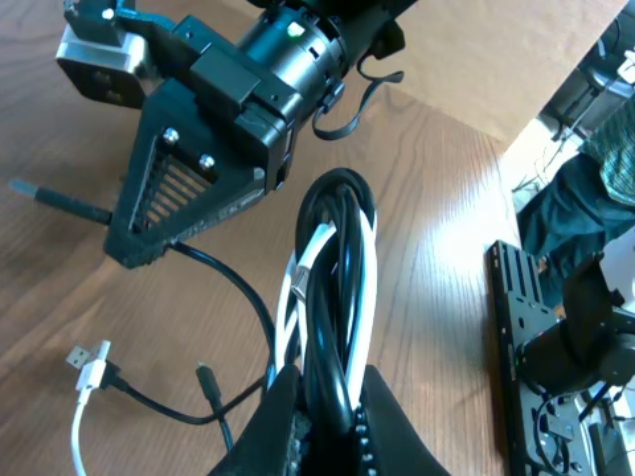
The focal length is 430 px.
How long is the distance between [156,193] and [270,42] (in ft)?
0.32

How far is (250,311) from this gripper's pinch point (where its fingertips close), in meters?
0.31

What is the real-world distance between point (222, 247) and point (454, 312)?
27.2cm

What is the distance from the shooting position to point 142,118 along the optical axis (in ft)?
0.68

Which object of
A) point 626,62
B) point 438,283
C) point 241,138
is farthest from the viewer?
point 626,62

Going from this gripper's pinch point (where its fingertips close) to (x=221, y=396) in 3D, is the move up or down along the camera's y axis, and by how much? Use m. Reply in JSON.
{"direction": "down", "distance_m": 0.090}

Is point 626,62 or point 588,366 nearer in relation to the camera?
point 588,366

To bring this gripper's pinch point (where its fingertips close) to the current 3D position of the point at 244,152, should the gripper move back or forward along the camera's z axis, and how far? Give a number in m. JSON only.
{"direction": "forward", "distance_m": 0.108}

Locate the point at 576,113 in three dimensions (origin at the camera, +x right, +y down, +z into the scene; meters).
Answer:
(2.222, -1.075, 3.600)

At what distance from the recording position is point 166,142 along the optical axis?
20.9cm

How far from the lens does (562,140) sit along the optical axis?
11.236 ft

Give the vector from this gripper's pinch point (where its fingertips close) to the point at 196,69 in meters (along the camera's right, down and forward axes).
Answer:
(-0.055, -0.107, 0.093)

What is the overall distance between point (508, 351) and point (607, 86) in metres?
3.91

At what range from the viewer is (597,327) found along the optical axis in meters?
0.35

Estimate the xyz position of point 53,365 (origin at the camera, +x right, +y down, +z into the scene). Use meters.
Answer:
(-0.189, 0.091, 0.310)

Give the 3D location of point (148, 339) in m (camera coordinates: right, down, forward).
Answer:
(-0.135, 0.081, 0.348)

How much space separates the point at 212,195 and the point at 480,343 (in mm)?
385

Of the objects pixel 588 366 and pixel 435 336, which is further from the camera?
pixel 435 336

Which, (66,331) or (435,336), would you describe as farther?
(435,336)

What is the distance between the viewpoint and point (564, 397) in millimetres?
417

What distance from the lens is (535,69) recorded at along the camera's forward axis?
0.78 m

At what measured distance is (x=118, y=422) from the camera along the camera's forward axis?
30.2 cm

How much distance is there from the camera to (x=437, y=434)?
38.3 cm

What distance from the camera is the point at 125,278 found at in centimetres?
37.6

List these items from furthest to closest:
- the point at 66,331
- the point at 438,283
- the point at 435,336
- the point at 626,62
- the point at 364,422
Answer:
the point at 626,62, the point at 438,283, the point at 435,336, the point at 66,331, the point at 364,422

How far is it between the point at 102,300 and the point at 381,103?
607 mm

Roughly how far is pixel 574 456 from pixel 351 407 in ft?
1.37
